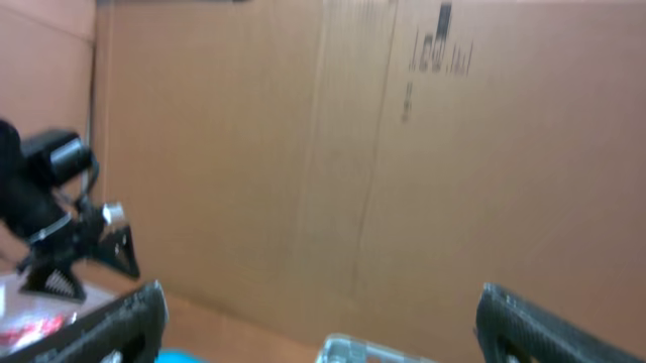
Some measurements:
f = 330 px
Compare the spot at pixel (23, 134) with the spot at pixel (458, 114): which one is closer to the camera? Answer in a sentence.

The spot at pixel (458, 114) is nearer.

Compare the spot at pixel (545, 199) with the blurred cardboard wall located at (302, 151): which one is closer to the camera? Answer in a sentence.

The spot at pixel (545, 199) is nearer.

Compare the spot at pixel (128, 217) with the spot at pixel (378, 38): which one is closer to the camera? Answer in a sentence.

The spot at pixel (378, 38) is nearer.

